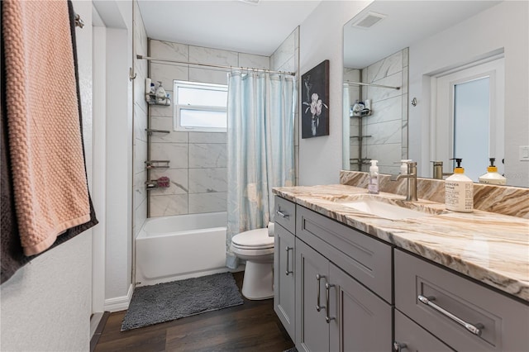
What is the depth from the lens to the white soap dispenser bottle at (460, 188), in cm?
95.5
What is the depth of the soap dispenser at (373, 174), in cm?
142.1
